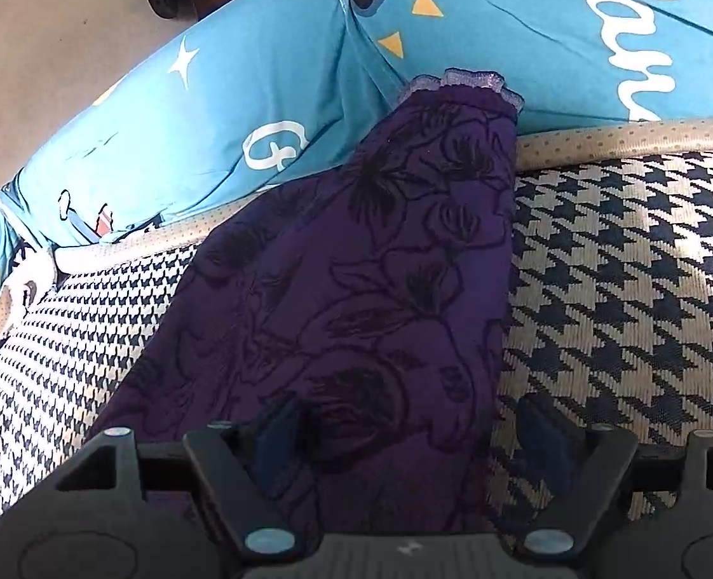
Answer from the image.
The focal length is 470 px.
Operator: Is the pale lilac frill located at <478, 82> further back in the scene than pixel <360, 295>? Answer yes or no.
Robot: yes
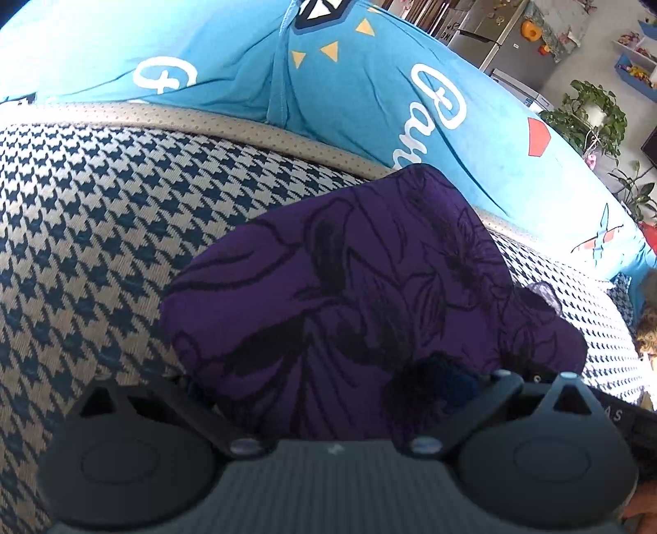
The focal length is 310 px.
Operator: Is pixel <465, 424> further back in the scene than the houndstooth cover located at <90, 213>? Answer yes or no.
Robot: no
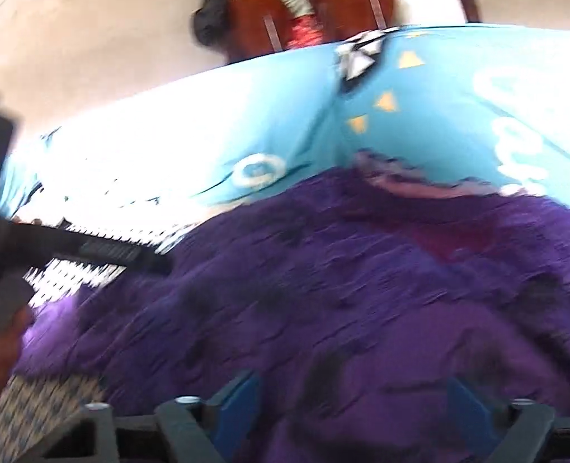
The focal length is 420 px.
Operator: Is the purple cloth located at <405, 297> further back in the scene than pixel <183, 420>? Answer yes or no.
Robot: yes
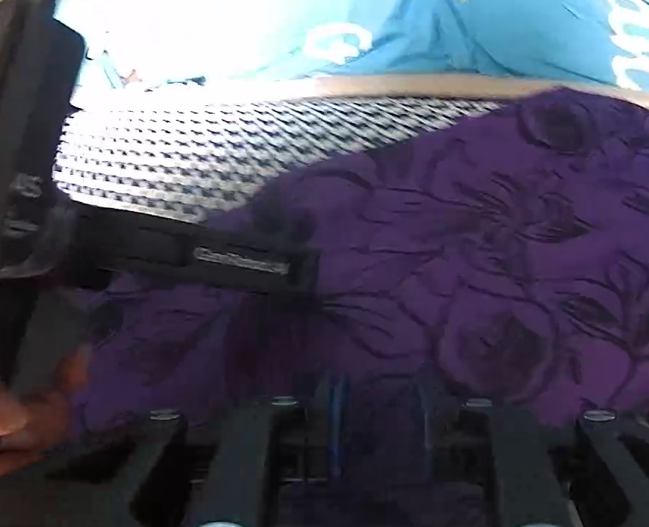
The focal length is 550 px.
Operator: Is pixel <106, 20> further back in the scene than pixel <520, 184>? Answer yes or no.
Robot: yes
